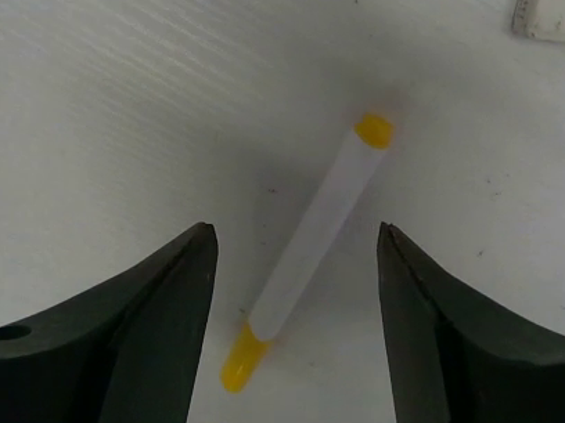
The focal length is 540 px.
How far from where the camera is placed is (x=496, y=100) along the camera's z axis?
164mm

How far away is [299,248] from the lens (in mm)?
196

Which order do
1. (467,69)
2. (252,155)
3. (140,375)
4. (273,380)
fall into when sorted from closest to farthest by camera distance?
(140,375)
(467,69)
(252,155)
(273,380)

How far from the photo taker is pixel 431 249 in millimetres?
191

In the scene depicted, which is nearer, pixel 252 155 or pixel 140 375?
pixel 140 375

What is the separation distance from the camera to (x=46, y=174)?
19.2cm

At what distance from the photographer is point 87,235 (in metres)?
0.202

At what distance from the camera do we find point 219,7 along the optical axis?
16.0 centimetres

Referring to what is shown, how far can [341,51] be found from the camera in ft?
0.532

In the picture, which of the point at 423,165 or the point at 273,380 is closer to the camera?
the point at 423,165

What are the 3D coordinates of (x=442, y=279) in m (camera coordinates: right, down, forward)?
(0.030, 0.013, 0.102)

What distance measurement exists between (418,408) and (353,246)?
0.101 m

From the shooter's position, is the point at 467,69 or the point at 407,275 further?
the point at 467,69

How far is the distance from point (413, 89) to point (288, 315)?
0.098 meters

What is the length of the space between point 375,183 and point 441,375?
109mm

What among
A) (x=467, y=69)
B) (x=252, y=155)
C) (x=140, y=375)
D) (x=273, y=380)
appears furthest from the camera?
(x=273, y=380)

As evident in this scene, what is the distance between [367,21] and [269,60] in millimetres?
32

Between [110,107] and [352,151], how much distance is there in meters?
0.080

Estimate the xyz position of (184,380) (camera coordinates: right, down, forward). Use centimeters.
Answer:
(-2.1, 3.7, 12.2)

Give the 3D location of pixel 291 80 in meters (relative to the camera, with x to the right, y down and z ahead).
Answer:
(0.003, -0.041, 0.168)

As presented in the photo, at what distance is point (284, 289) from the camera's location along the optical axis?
20.5 cm

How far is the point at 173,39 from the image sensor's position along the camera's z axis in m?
0.166

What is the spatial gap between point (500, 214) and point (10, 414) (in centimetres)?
16.3
